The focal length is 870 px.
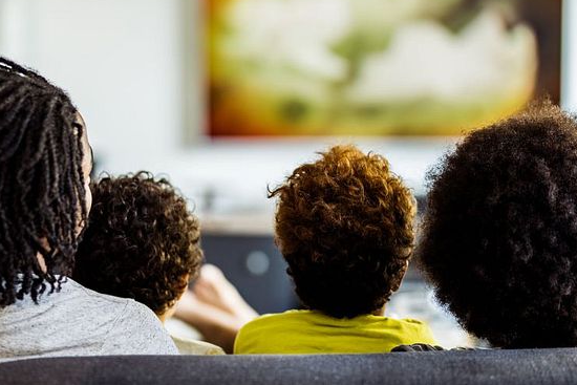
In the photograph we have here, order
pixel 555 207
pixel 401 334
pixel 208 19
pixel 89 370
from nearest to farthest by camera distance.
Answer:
pixel 89 370
pixel 555 207
pixel 401 334
pixel 208 19

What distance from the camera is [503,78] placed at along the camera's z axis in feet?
12.4

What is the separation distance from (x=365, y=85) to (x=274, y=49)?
0.43 meters

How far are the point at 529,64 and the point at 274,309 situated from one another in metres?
1.53

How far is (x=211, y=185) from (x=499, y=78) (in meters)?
1.35

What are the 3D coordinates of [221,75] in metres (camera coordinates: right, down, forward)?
(-0.29, -0.52, 3.79)

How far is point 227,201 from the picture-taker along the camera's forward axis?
376 centimetres

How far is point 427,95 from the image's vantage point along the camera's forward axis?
3.80 meters

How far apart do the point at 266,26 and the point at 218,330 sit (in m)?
2.33

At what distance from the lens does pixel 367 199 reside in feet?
3.78

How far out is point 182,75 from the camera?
3.80m

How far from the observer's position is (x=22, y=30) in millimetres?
3676

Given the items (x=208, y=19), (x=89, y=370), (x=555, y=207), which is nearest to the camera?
(x=89, y=370)

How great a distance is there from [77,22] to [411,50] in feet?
4.83

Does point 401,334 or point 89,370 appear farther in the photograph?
point 401,334

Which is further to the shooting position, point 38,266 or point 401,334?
point 401,334

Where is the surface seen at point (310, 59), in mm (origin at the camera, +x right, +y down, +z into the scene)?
(94, -586, 3803)

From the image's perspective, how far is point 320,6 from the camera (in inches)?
148

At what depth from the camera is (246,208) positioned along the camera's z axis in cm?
376

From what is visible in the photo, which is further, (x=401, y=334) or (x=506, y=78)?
(x=506, y=78)

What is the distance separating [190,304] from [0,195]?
3.21 feet

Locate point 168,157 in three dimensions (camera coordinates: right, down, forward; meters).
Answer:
(-0.53, -0.15, 3.84)

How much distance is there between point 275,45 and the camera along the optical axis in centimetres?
379
